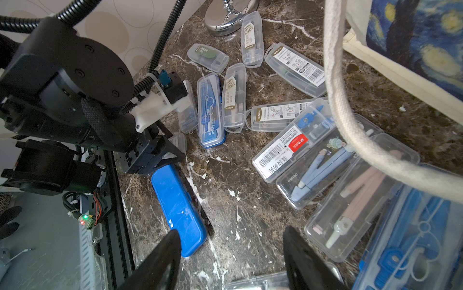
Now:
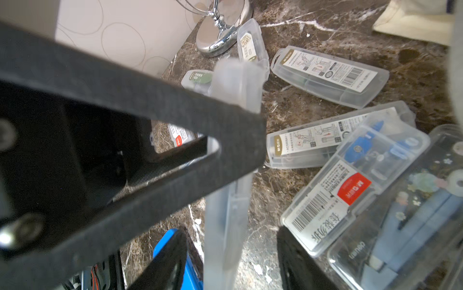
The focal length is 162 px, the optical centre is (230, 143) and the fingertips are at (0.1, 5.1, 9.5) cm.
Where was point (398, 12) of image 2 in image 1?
[354, 37]
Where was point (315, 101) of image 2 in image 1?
[290, 88]
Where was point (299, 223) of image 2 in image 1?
[263, 162]
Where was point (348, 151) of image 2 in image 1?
[300, 121]
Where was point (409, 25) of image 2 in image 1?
[358, 48]
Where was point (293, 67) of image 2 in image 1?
[280, 60]
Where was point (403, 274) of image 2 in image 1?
[313, 189]
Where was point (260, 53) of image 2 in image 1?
[258, 42]
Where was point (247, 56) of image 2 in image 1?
[248, 43]
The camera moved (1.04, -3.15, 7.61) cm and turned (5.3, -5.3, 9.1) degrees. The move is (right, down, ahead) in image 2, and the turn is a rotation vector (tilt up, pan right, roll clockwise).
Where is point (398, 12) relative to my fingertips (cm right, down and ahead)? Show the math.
Same point in image 1: (354, 37)
Lens distortion: small
Without the rotation = (354, 37) rotated by (-5.3, 5.3, -9.1) degrees = (353, 31)
Shift in x = 353 - 398 = -45 px
Pixels from centre = 353 - 230 = 123 px
Depth = (focal length · move right - pixels from centre · move ahead) / shift = (162 · 1.04 - 123 · 7.61) / (-45) = (168.48 - 936.03) / (-45) = -767.55 / (-45) = 17.1 cm
Right of the camera ≈ 17.8 cm
Down from the camera ≈ -12.9 cm
From the fingertips = (right, down, depth) - fingertips = (17.8, -12.9, 17.1) - (0.1, 5.1, 9.5) = (17.7, -18.0, 7.6) cm
Is that point where the fingertips would close? no
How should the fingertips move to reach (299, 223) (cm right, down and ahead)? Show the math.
Same point in image 1: (263, 162)
Lens distortion: small
Without the rotation = (263, 162) rotated by (-5.3, 5.3, -9.1) degrees = (283, 171)
Shift in y = 171 - 223 = -52 px
Pixels from centre = 171 - 143 = 28 px
Depth = (focal length · move down - pixels from centre · move ahead) / shift = (162 · (-3.15) - 28 · 7.61) / (-52) = (-510.3 - 213.08) / (-52) = -723.38 / (-52) = 13.9 cm
Right of the camera ≈ 5.9 cm
Down from the camera ≈ 6.4 cm
From the fingertips = (right, down, depth) - fingertips = (5.9, 6.4, 13.9) - (0.1, 5.1, 9.5) = (5.8, 1.3, 4.4) cm
Is that point where the fingertips would close? no
